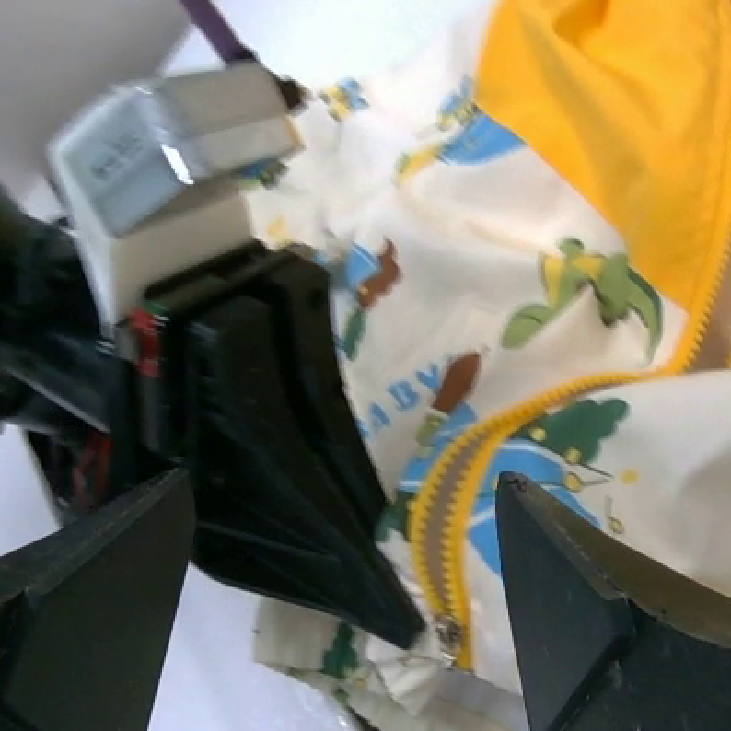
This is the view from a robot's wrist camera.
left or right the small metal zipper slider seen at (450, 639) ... right
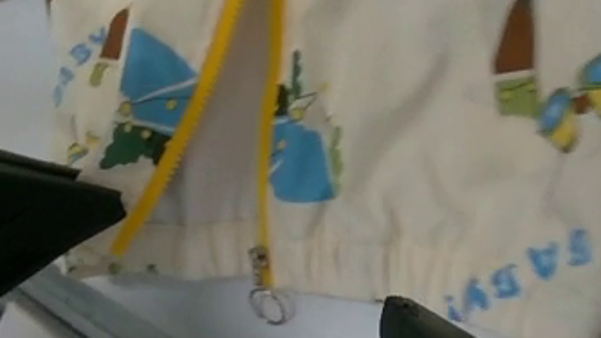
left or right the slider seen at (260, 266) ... right
